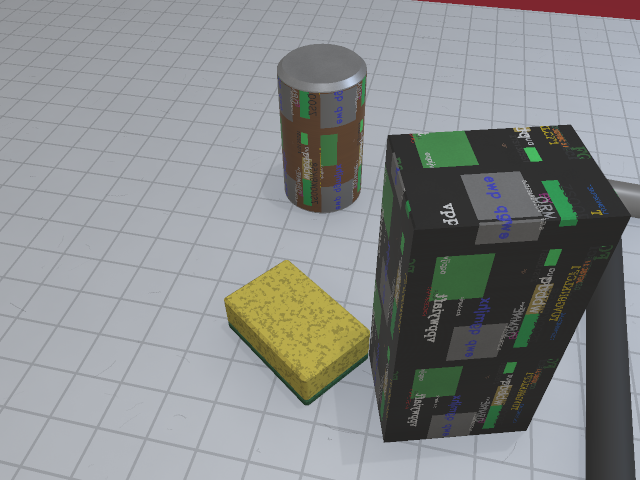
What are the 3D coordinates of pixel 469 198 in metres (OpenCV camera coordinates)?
(0.061, -0.017, 0.244)

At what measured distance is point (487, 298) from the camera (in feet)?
0.88

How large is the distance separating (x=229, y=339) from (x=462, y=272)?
20.9 centimetres

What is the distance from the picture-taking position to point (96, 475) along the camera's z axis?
1.136 feet

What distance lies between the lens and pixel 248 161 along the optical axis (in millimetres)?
553

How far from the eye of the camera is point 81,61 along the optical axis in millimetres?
687

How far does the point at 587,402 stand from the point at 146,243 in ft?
1.10

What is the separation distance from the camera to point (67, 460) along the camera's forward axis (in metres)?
0.35

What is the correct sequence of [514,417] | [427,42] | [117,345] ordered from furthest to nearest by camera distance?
[427,42]
[117,345]
[514,417]

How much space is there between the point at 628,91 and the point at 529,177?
0.47 m

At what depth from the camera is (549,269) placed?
25.6 centimetres

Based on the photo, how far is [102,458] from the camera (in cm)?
35.3

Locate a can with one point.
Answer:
[322,125]

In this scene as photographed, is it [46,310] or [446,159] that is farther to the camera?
[46,310]

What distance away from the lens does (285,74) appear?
1.398ft

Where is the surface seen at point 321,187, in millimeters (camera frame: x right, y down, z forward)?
(1, -42, 476)

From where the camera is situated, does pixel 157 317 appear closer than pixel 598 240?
No

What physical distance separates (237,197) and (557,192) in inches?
12.60
